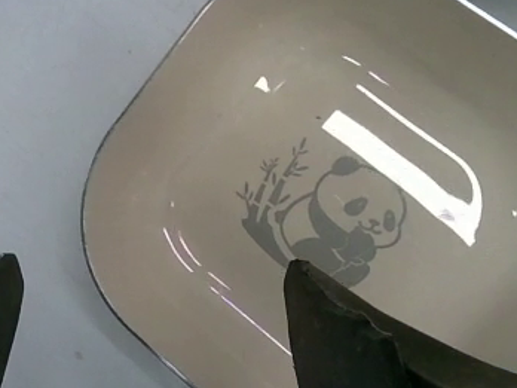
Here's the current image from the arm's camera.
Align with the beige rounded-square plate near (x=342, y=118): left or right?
right
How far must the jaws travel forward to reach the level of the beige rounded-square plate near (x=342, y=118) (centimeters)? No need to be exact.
8 cm
